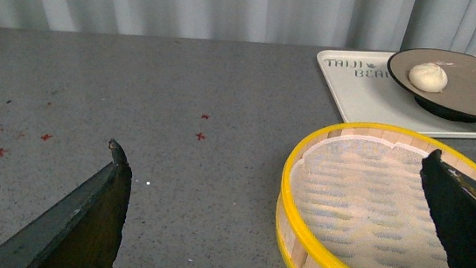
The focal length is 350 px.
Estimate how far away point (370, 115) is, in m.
0.552
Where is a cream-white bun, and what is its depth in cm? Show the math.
Location: (428, 76)
Edges: (409, 77), (447, 77)
Apparent size = 447 - 409 = 38 px
Real size: about 6.1 cm
Distance from the camera = focal length * real size / apparent size = 350 * 6.1 / 38 = 56.2 cm
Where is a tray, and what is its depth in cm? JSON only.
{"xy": [367, 95], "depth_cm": 60.7}
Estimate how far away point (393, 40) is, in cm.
75.4
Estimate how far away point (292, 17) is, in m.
0.752
